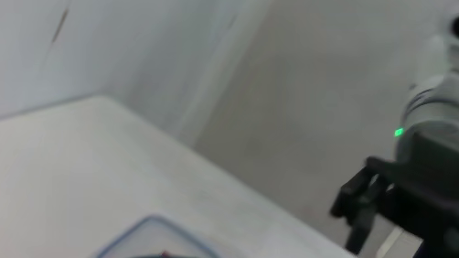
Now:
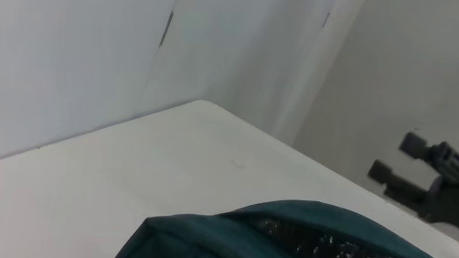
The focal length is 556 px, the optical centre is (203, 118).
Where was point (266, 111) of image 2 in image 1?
[170, 105]
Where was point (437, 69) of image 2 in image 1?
[335, 75]
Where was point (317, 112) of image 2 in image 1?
[223, 107]
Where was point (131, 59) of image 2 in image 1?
[19, 54]
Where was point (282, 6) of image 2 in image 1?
[188, 6]
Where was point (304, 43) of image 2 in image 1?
[211, 41]
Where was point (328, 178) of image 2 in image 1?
[217, 181]
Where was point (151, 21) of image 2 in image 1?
[42, 17]
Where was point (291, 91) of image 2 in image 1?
[196, 86]
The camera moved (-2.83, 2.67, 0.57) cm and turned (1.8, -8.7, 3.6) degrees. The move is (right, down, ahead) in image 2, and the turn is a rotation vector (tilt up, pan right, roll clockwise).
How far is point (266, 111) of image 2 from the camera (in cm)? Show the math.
Match in image 1: (170, 105)
Lens distortion: small
Corrected for the turn = (170, 105) rotated by (-1.8, 8.7, -3.6) degrees = (254, 122)
Shift in x = 254 - 266 = -12 px
Pixels from centre = 254 - 203 = 51 px
Depth = (focal length * move right - pixels from centre * move ahead) / shift = (556 * (-2.83) - 51 * 0.57) / (-12) = (-1573.48 - 29.07) / (-12) = -1602.55 / (-12) = 133.5 cm
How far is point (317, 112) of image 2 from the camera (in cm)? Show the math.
Match in image 1: (223, 107)
Lens distortion: small
Corrected for the turn = (223, 107) rotated by (-1.8, 8.7, -3.6) degrees = (308, 121)
Shift in x = 308 - 317 = -9 px, too small to triangulate
Depth by eye: about 183.5 cm
